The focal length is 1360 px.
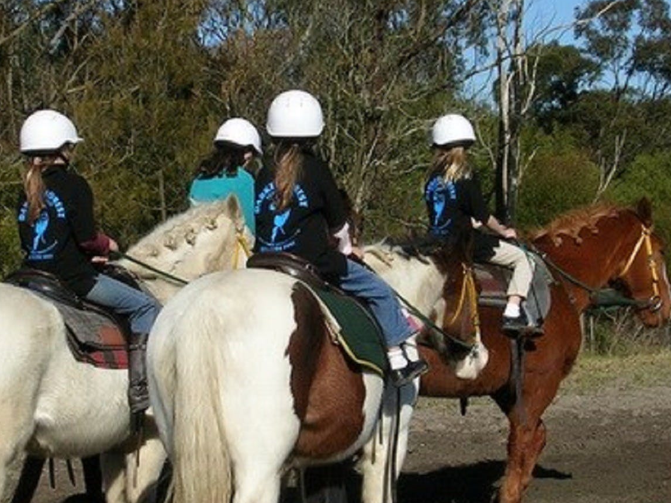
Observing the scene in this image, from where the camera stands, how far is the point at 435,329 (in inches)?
303

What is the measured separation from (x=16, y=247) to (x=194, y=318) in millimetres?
11338

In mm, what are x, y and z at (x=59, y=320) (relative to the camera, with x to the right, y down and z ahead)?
(-1412, 352, 6938)

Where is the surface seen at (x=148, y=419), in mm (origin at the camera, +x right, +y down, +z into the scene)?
(-1059, 951, 7649)

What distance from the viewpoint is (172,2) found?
26603mm

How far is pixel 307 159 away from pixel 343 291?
2.29 ft

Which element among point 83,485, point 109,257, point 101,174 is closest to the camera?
point 109,257

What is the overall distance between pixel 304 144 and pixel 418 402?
30.5ft

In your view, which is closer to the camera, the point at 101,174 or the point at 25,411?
the point at 25,411

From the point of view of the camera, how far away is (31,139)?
720 centimetres

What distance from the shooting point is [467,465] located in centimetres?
1182

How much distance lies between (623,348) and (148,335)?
47.1 ft

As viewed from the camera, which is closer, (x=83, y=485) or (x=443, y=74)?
(x=83, y=485)

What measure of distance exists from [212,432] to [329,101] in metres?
20.8

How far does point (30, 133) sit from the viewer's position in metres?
7.20

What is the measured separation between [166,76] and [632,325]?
10.2 meters

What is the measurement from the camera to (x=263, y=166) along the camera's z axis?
700 centimetres

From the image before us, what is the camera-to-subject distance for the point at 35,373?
263 inches

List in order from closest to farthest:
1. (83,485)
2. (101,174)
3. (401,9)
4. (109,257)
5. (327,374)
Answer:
(327,374), (109,257), (83,485), (101,174), (401,9)

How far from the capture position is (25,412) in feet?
21.7

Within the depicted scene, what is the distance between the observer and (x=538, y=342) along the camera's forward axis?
9.65 metres

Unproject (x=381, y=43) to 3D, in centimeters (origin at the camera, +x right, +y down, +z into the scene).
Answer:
(90, -406, 2695)

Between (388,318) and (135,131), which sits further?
(135,131)
